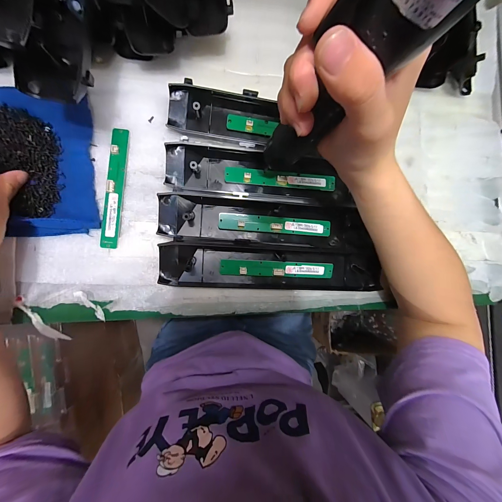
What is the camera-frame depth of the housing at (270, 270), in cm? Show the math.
Opposite edges: (159, 263), (380, 268)
Actual size parallel to the image plane: about 27.1 cm
Size in pixels = sqrt((380 - 159)^2 + (268 - 263)^2) = 221 px
Focal length: about 250 px
Distance = focal length * actual size / size in pixels = 250 * 27.1 / 221 = 30.7 cm
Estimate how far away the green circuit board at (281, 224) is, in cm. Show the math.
Opposite edges: (218, 220), (330, 230)
Actual size parallel to the image plane: about 13.8 cm
Size in pixels = sqrt((330 - 218)^2 + (230 - 220)^2) = 112 px
Distance = focal length * actual size / size in pixels = 250 * 13.8 / 112 = 30.8 cm
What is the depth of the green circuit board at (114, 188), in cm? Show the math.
Opposite edges: (121, 128), (108, 248)
Actual size parallel to the image plane: about 13.9 cm
Size in pixels = sqrt((121 - 108)^2 + (248 - 128)^2) = 121 px
Distance = focal length * actual size / size in pixels = 250 * 13.9 / 121 = 28.7 cm
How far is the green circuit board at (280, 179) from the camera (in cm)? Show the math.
Opposite edges: (224, 174), (335, 184)
Actual size parallel to the image plane: about 13.8 cm
Size in pixels = sqrt((335 - 224)^2 + (184 - 174)^2) = 111 px
Distance = focal length * actual size / size in pixels = 250 * 13.8 / 111 = 31.1 cm
